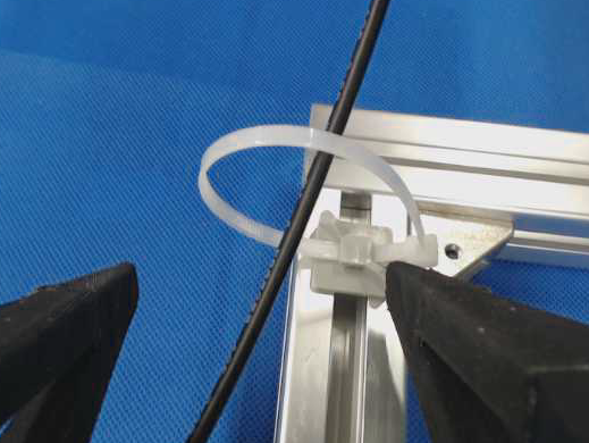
1. Depth to the spot at (272, 250), please. Measure in centimeters. Tell me briefly.
Around 22.4 centimetres.
2. Depth to the spot at (401, 391), please. Measure in centimeters. Tell me briefly.
Around 17.5 centimetres.
3. Depth to the spot at (255, 414), please. Measure in centimeters. Tell me briefly.
Around 19.8 centimetres.
4. Depth to the spot at (89, 291), please. Measure in centimeters. Tell me briefly.
Around 11.6 centimetres.
5. Depth to the spot at (233, 113), please. Measure in centimeters. Tell me briefly.
Around 24.9 centimetres.
6. Depth to the spot at (261, 439), please. Measure in centimeters. Tell me briefly.
Around 19.5 centimetres.
